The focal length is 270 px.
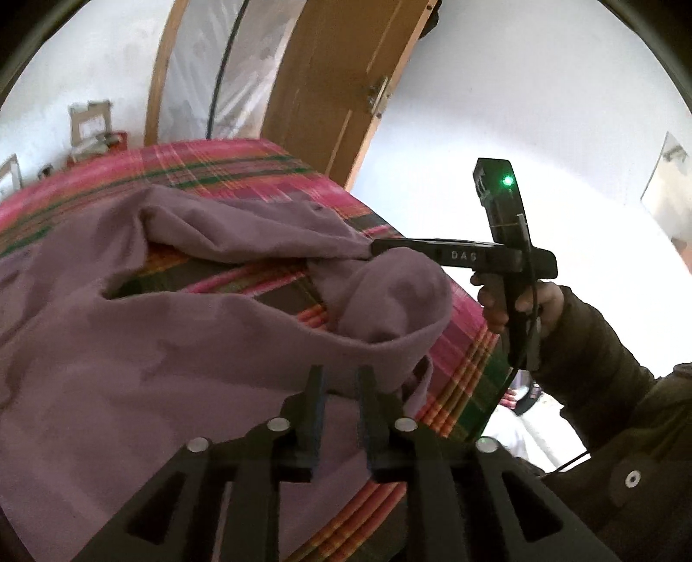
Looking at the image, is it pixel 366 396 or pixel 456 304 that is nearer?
pixel 366 396

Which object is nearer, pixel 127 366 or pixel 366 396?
pixel 366 396

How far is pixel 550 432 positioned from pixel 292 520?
53.43 inches

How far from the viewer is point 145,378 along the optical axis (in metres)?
0.135

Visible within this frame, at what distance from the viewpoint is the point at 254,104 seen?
53.89 inches

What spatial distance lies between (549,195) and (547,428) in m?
1.034

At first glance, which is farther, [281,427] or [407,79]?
[407,79]

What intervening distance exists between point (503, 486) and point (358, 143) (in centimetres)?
113.7

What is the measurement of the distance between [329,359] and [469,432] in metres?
0.163

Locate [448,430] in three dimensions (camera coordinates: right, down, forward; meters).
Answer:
(0.095, 0.114, 0.205)

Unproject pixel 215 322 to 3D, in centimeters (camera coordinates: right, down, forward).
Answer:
(-8.1, 1.2, 15.4)

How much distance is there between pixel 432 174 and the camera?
1.054m

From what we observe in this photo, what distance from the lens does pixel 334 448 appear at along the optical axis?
0.148 metres

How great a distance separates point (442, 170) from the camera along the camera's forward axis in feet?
3.320

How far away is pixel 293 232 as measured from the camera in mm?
244

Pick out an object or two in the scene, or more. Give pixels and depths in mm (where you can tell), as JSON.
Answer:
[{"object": "purple garment", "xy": [182, 359], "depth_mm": 150}, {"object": "wooden door", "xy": [329, 87], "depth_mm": 955}, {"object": "dark sleeve", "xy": [614, 372]}]

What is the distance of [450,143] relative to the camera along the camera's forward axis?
3.055 feet

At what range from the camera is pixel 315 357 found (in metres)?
0.162
